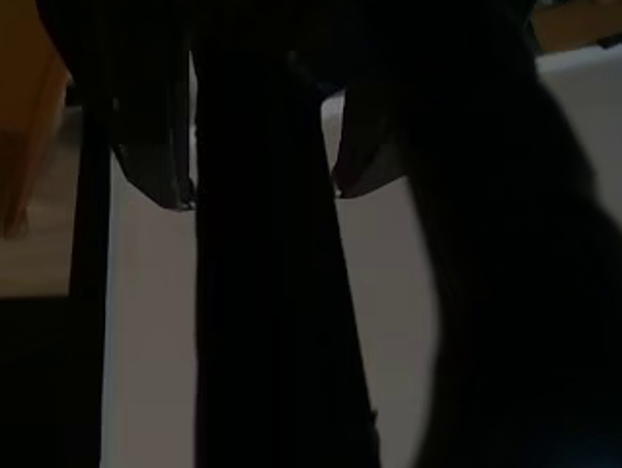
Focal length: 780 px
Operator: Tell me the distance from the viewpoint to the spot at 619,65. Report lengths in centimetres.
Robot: 50.7
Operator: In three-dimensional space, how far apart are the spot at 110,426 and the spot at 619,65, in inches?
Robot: 14.7
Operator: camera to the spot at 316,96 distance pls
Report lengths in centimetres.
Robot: 6.9
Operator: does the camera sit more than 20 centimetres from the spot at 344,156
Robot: No.
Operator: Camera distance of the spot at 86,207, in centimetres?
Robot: 47.0
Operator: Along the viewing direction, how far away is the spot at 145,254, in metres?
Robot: 0.446
